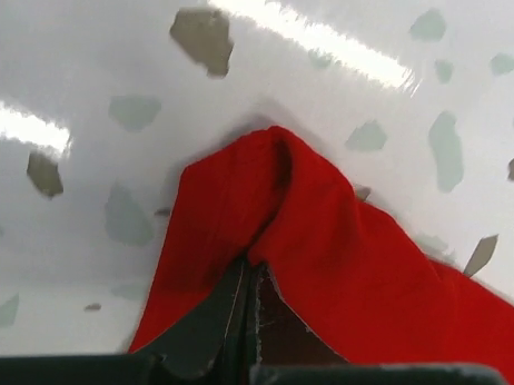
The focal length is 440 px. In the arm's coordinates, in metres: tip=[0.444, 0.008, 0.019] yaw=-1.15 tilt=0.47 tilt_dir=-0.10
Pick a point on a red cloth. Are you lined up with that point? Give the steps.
Red cloth: pixel (266, 198)
Where the gripper would land: (248, 261)
Error right in the image ≈ 0.005 m
Error up in the image ≈ 0.026 m
Image right, in the arm's axes = (cos(yaw), sin(yaw)) = (cos(-1.15), sin(-1.15)) = (0.408, -0.913)
Image up, in the arm's axes = (-sin(yaw), cos(yaw)) = (0.913, 0.408)
Move = error right × image right + error up × image up = 0.005 × (0.408, -0.913) + 0.026 × (0.913, 0.408) = (0.026, 0.006) m
Target = tip + move = (0.444, 0.008) + (0.026, 0.006) = (0.470, 0.014) m
Length of the move = √(0.026² + 0.006²) = 0.027 m
Lined up (within 0.02 m)? 0.027 ≥ 0.02, so no
